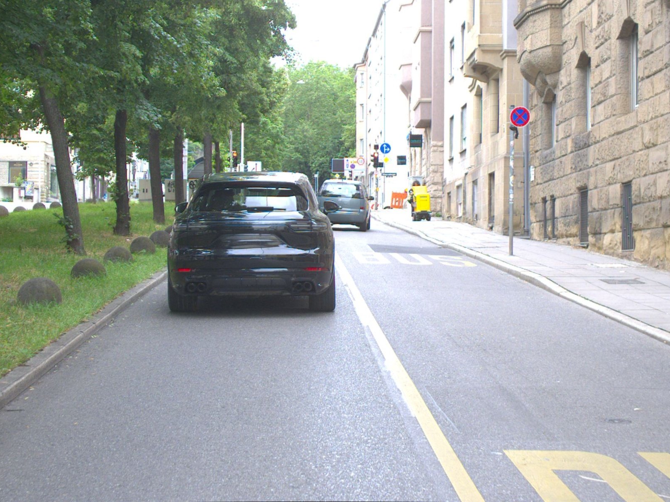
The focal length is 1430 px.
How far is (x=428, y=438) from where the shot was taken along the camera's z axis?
8937mm

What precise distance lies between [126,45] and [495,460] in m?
19.9

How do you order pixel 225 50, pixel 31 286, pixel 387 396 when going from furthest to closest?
1. pixel 225 50
2. pixel 31 286
3. pixel 387 396

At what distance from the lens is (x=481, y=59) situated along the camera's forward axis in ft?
149

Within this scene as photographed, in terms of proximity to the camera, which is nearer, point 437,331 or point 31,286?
point 437,331

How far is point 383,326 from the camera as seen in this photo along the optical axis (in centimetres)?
1574

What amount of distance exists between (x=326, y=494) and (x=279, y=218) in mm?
8536

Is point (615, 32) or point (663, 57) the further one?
point (615, 32)

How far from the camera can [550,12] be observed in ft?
109

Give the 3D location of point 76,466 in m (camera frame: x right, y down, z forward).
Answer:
(-1.48, 1.22, 8.18)

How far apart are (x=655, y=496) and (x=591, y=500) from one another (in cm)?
36

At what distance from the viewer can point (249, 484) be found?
762 cm

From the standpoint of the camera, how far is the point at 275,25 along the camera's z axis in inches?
1539

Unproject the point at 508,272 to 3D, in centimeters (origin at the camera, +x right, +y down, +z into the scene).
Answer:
(302, 38, 2508)

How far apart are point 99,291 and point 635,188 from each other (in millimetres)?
12866

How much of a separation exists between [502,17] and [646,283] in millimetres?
22934

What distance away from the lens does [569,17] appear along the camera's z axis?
32.9m

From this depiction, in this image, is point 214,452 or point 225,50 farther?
point 225,50

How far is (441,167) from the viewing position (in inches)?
2555

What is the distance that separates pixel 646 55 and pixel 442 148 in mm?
37685

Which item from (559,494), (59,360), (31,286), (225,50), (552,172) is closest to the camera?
(559,494)

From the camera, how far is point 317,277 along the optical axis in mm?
15691

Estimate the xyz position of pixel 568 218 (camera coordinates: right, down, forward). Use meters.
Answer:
(5.41, -0.75, 33.40)
